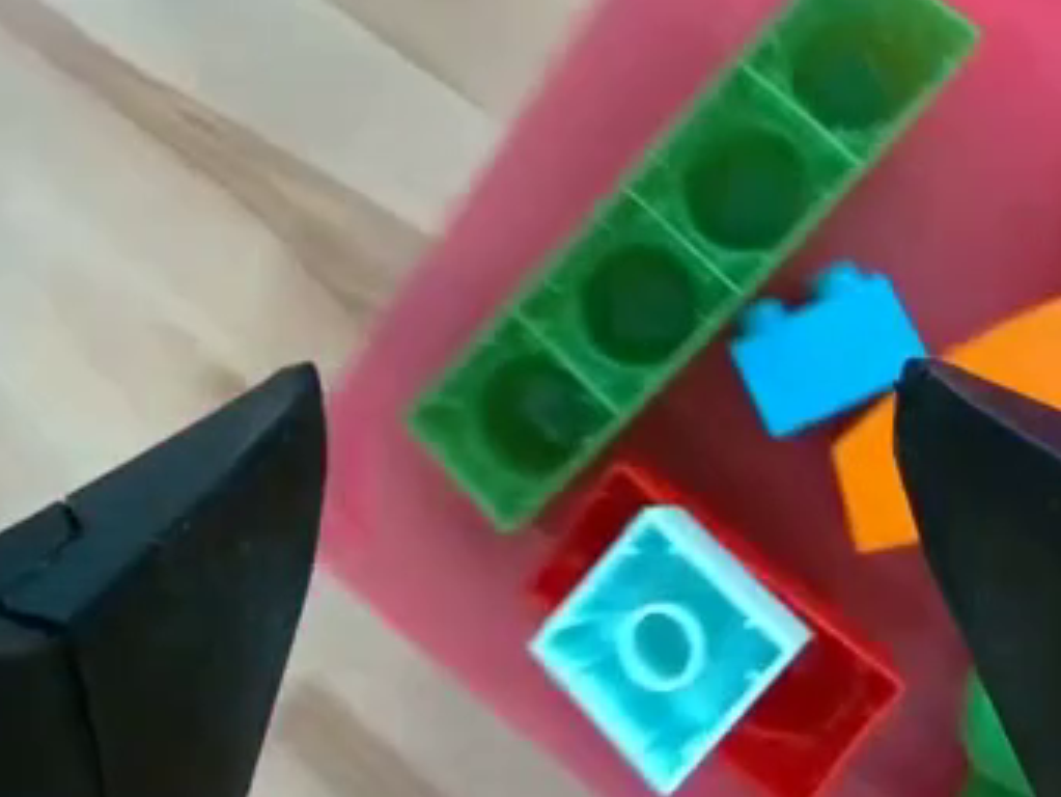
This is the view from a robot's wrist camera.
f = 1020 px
Comparing how far the long green block at <689, 231> and the teal block at <658, 617> are from the camera, the farther is the long green block.
The teal block at <658, 617> is roughly 0.032 m across.
The distance from the teal block at <658, 617> to the long green block at <689, 231> is 0.071 m.
